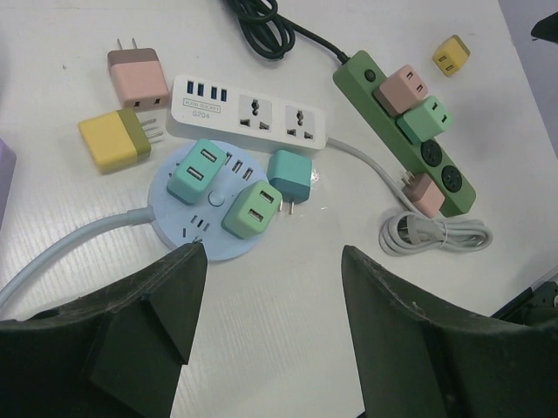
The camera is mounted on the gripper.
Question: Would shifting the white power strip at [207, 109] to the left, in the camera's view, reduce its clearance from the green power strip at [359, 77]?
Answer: no

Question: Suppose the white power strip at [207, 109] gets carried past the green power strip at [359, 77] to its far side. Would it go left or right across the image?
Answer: right

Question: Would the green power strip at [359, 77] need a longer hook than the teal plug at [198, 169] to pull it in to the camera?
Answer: yes

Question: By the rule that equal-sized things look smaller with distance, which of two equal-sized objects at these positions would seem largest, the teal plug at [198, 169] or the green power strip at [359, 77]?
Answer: the teal plug

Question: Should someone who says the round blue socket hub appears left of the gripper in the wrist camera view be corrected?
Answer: no

